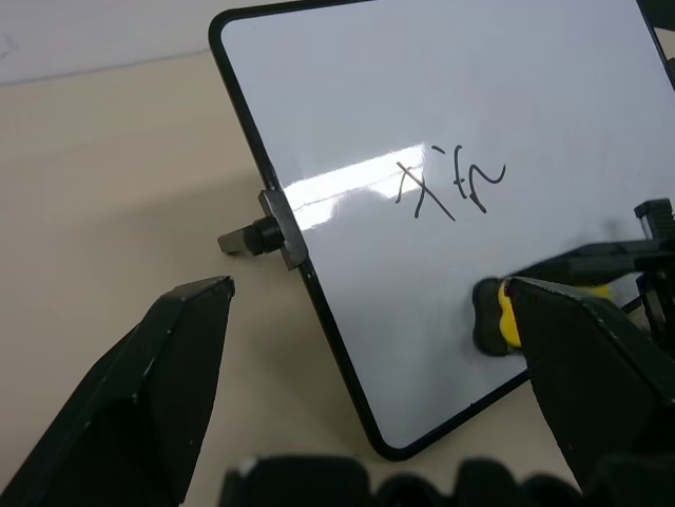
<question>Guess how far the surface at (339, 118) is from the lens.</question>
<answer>7.1 in</answer>
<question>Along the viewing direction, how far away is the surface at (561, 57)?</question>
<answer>9.2 in</answer>
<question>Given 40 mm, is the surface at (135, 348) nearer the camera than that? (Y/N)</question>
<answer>N</answer>
